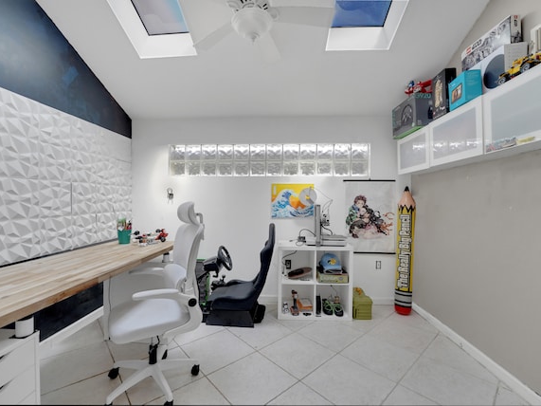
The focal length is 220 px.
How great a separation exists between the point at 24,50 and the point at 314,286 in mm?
3419

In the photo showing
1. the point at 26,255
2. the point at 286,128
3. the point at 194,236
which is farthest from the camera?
the point at 286,128

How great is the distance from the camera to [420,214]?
2.68 metres

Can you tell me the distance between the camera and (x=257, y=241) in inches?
117

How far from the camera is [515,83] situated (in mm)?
1375

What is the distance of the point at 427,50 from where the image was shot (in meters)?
2.17

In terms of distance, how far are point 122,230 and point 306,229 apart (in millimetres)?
2211

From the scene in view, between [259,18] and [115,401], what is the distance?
1.91 meters

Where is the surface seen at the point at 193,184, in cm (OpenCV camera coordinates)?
(-107, -26, 300)

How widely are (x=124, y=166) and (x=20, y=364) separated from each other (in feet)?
8.98

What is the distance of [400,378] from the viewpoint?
42.6 inches

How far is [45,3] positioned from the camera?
185 cm

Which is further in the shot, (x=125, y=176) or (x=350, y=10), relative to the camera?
(x=125, y=176)

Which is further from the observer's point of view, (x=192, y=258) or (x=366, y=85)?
(x=366, y=85)

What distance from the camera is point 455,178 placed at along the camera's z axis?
2.18 meters

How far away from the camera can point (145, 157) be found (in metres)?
3.01

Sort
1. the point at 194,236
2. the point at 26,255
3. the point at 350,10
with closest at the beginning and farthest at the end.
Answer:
the point at 194,236, the point at 26,255, the point at 350,10

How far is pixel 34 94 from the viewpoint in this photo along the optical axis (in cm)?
180

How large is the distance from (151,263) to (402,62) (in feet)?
10.4

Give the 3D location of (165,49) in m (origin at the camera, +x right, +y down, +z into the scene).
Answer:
(-1.11, -1.61, 2.27)

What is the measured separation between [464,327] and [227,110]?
11.2ft

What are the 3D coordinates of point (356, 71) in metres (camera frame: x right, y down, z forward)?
(0.93, -1.41, 2.35)
